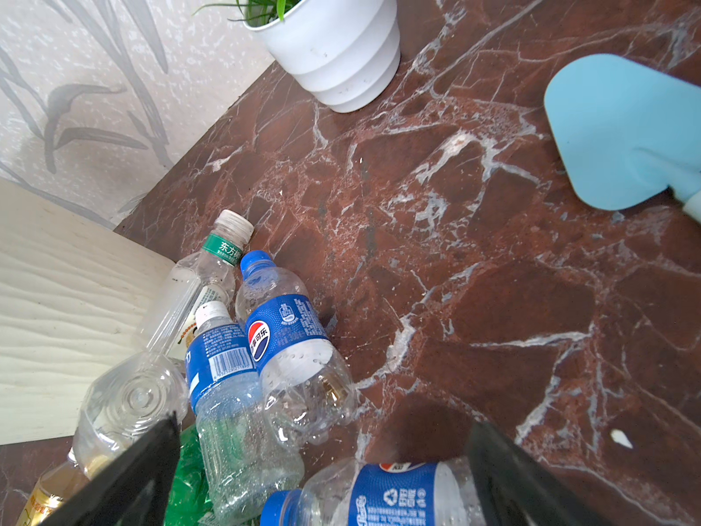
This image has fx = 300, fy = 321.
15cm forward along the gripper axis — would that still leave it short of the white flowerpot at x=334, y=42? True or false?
True.
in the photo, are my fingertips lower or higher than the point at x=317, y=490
The fingertips are higher in the photo.
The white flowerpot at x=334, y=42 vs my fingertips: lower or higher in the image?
The white flowerpot at x=334, y=42 is higher in the image.
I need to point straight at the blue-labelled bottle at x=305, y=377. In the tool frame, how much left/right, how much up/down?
Go 7mm left and 51mm down.
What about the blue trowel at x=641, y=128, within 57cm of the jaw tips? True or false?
True.
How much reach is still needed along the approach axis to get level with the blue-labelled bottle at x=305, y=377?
I'd say 72mm.
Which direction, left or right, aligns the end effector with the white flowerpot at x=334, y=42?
I'd say right.
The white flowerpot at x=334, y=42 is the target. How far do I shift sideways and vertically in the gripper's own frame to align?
It's 16mm right and 131mm up.
